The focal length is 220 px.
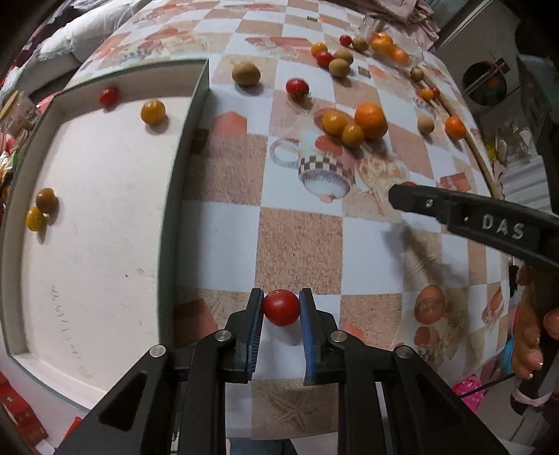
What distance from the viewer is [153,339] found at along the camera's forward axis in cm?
11.8

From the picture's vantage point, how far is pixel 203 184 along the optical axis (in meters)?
0.151

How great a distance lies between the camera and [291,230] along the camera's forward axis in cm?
15.9

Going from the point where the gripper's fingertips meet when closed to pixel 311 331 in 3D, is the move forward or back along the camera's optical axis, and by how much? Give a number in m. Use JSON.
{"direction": "back", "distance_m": 0.052}

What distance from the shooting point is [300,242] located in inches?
6.25

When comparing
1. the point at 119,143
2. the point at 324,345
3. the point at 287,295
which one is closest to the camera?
the point at 324,345

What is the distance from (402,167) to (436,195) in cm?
11.2

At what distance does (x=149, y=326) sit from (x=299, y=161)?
0.170 meters

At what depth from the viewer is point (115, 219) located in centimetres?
12.5

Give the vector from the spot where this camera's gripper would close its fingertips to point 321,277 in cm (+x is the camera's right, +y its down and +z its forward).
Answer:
(3.0, -0.6, 2.7)

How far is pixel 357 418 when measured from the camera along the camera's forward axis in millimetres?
38

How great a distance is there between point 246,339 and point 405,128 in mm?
276

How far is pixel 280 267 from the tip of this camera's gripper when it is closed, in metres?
0.027

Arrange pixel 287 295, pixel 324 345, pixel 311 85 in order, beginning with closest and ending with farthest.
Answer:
pixel 324 345 → pixel 287 295 → pixel 311 85

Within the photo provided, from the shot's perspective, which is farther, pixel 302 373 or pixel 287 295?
pixel 302 373

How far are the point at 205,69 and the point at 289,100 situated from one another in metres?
0.086

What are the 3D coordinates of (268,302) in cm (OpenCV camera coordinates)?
(-0.7, 3.5, 11.3)

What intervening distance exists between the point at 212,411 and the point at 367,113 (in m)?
0.223

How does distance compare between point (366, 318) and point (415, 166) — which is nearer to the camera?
point (366, 318)

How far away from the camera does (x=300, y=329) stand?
0.146 m

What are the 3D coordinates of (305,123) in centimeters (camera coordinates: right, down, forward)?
(2.2, -10.6, 17.8)

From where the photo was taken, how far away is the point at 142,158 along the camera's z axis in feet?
0.454

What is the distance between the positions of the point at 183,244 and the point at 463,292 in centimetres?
30.5

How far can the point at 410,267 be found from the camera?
177 millimetres

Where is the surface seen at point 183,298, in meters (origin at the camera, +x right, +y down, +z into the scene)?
(-0.068, 0.041, 0.134)

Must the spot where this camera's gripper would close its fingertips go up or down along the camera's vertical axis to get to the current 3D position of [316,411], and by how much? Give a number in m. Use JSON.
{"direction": "down", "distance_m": 0.103}

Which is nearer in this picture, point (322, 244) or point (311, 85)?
point (322, 244)
